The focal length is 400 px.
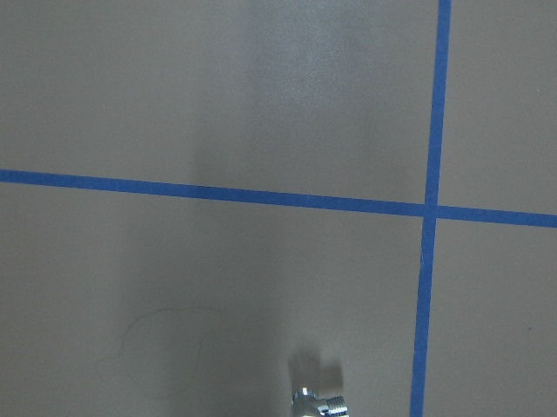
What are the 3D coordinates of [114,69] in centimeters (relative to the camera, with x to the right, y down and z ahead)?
(-13.2, -11.1, 32.3)

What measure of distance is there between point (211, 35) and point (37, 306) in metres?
0.256

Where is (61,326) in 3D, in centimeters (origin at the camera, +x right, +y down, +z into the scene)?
(-17.0, 9.4, 31.3)

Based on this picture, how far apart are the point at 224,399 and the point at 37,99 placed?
0.922ft

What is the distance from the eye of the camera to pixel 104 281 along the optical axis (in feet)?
1.033

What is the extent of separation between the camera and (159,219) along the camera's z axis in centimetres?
31.7

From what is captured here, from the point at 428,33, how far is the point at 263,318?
262 millimetres

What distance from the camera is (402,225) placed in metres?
0.314

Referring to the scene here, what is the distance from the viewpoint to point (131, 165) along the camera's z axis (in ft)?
1.047

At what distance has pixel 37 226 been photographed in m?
0.318

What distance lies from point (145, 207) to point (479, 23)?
0.304m

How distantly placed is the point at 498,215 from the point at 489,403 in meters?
0.145

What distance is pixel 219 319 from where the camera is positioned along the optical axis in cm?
31.3

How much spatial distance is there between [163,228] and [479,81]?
0.277 meters

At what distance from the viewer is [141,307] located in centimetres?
31.4

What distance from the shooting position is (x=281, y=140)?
0.319 m

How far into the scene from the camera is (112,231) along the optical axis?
0.317 metres

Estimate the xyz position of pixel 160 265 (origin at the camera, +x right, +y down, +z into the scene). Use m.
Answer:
(-0.093, 0.046, 0.315)
